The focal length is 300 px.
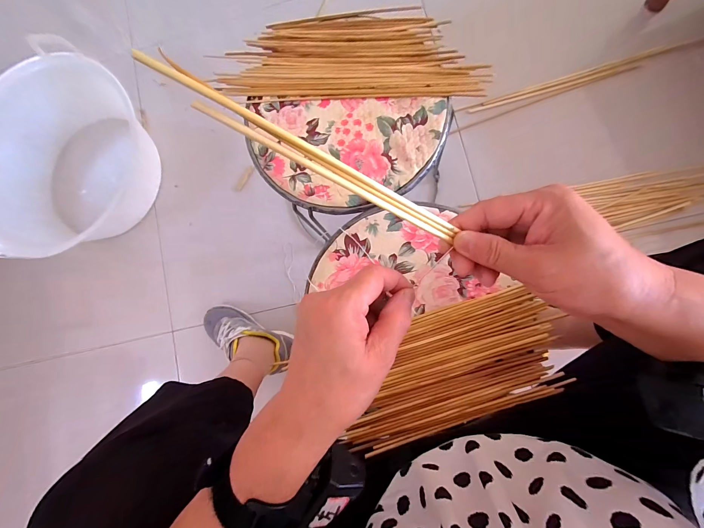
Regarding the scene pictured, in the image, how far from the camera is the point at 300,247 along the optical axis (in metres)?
0.720

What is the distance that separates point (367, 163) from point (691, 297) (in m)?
0.330

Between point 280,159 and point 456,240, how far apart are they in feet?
1.008

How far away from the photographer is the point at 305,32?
1.391 feet

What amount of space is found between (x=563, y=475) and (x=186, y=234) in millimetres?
862

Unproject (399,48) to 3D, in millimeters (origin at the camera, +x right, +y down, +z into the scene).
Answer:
(65, -296, 407)

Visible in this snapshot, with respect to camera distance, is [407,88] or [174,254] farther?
[174,254]

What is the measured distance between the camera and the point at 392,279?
209 mm

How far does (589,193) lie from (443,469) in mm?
663

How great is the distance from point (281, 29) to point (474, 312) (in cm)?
47.9

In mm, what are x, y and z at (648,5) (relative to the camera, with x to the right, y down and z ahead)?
(668, -584, 667)

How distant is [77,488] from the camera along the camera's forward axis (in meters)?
0.267

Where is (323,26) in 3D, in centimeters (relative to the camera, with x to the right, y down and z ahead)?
(-4.2, -34.1, 42.4)

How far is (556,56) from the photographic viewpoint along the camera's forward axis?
70.5 cm

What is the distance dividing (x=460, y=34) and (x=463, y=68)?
476 mm

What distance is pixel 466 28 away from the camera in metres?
0.718

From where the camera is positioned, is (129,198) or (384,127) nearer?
(384,127)

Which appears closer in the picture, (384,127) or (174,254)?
(384,127)

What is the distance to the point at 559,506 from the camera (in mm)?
214

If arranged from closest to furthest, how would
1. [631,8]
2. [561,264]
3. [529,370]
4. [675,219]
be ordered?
1. [561,264]
2. [529,370]
3. [675,219]
4. [631,8]

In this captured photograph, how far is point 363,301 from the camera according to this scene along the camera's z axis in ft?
0.615

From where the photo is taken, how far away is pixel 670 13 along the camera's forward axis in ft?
2.152

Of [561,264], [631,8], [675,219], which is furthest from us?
[631,8]
